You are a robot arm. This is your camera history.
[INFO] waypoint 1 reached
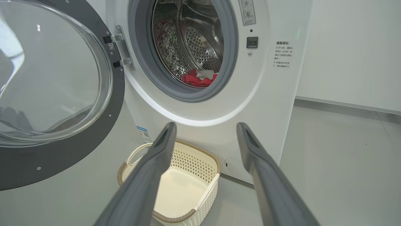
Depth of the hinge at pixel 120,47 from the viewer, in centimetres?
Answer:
47.3 cm
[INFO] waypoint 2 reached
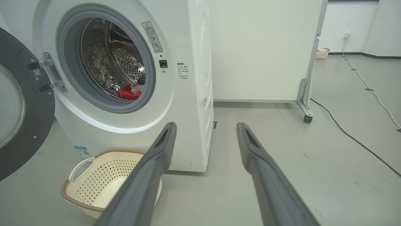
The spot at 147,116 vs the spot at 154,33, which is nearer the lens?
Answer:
The spot at 154,33
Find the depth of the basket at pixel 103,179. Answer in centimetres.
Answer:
61.5 cm
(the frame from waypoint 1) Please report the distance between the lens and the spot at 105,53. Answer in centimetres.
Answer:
42.0 cm
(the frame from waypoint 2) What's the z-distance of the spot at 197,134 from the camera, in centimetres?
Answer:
53.4 cm
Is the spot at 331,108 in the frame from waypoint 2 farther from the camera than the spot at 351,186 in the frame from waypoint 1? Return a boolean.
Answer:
True
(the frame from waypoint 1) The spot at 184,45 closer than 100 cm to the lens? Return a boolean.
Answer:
True
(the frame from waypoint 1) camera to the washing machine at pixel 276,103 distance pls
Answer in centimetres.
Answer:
33.3 cm
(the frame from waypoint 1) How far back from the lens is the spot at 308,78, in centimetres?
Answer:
78.9 cm
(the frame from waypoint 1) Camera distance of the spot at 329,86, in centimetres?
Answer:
75.7 cm
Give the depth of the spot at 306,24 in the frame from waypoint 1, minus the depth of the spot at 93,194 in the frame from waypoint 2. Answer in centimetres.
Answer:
-32.6 cm
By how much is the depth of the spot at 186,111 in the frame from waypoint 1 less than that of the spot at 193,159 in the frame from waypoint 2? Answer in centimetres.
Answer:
10.8 cm
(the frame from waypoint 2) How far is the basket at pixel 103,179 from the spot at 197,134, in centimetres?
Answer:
43.4 cm
